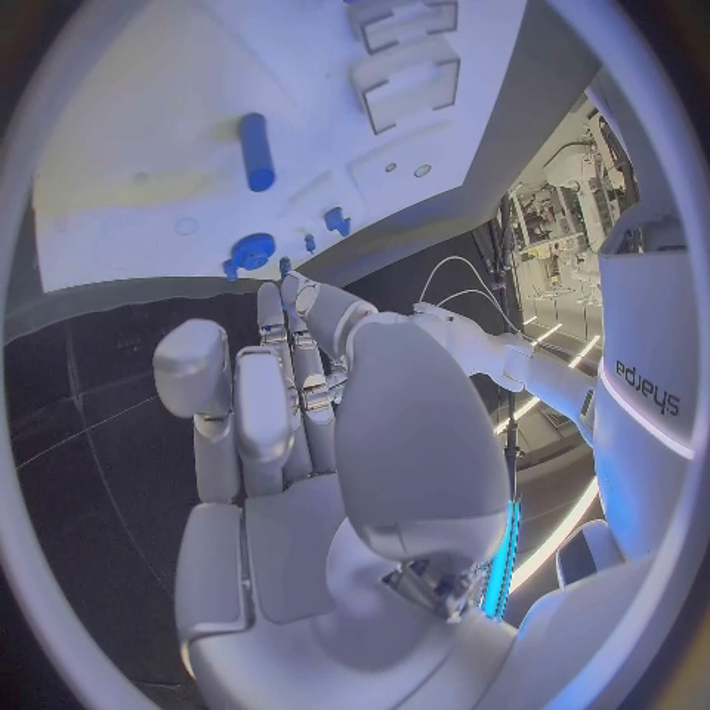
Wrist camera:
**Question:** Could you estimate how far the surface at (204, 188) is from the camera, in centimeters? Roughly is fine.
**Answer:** About 11 centimeters.

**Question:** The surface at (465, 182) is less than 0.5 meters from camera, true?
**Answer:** yep

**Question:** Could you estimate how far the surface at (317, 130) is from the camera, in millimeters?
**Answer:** Roughly 114 millimeters.

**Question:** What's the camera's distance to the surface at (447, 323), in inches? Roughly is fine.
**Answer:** That's 14 inches.

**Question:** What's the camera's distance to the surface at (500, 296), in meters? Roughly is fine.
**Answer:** About 0.61 meters from the camera.

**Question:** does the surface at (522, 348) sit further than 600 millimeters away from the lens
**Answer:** nope

